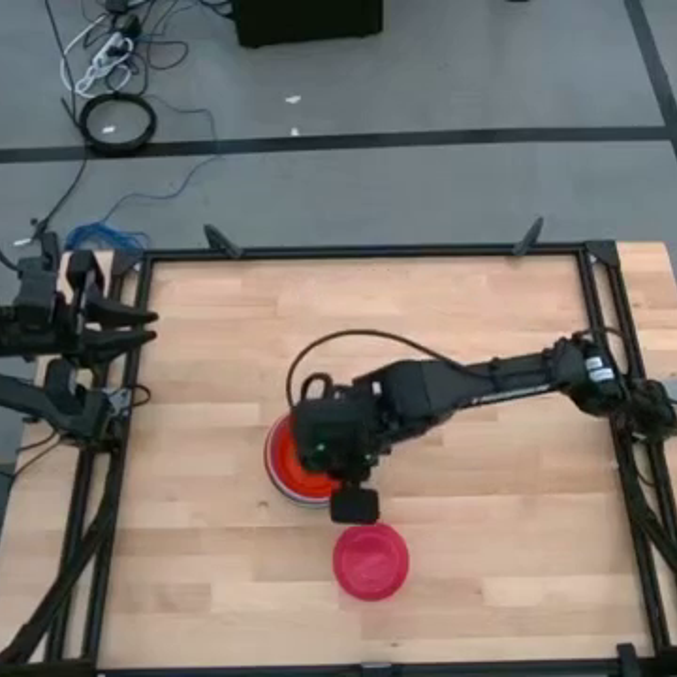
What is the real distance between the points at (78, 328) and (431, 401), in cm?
39.2
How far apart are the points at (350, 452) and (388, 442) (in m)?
0.109
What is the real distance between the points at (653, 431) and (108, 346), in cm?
77.9
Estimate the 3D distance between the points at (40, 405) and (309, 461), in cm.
45.9
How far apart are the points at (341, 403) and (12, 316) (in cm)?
35.8
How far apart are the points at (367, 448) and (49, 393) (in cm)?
34.5
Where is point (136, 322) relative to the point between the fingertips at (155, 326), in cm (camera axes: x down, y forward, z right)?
-0.5, 1.2, -2.6
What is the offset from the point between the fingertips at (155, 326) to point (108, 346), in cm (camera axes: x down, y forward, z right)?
2.3, -1.8, -4.5
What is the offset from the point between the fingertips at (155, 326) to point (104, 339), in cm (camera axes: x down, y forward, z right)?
1.5, -3.0, -4.4
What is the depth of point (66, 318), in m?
0.664
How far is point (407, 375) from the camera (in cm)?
63.2
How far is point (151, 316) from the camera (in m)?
0.670
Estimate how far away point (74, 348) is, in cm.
62.2
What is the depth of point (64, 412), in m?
0.623
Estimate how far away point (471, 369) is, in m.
0.651
